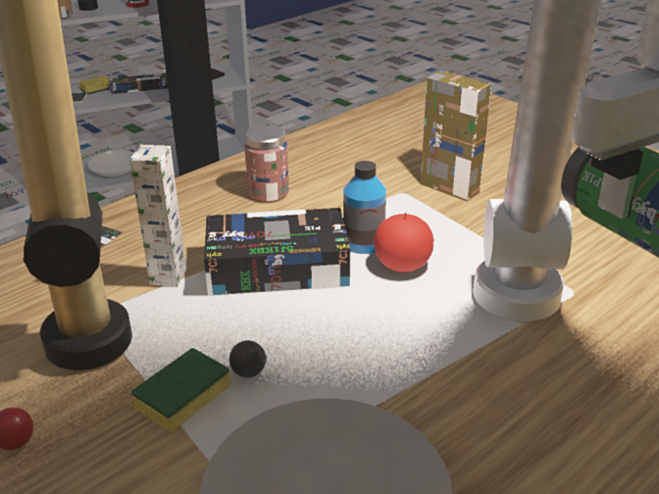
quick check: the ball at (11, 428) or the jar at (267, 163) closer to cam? The ball.
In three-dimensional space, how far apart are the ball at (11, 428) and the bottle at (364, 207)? 52.6 centimetres.
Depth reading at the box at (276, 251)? 102.0 centimetres.
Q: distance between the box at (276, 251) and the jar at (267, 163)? 23.0 centimetres.
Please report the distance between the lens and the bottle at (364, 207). 107.7 centimetres.
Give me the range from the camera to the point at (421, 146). 141.4 centimetres.
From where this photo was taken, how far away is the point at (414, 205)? 123.5 centimetres.
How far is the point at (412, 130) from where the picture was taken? 147.0 centimetres.
